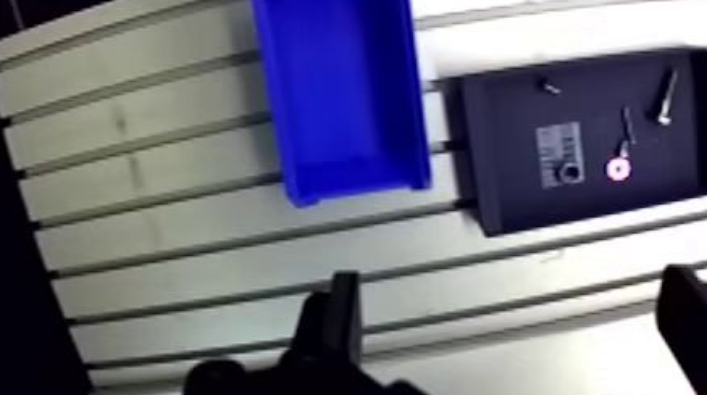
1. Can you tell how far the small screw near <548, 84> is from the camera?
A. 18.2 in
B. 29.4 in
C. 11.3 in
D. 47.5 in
A
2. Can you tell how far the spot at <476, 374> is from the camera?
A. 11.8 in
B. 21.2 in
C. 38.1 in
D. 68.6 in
B
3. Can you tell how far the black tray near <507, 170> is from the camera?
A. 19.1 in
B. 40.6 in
A
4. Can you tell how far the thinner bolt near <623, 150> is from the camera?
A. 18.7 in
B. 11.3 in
A
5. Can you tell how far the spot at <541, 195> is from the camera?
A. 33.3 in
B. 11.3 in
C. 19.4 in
C
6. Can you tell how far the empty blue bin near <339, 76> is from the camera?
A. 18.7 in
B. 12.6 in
A
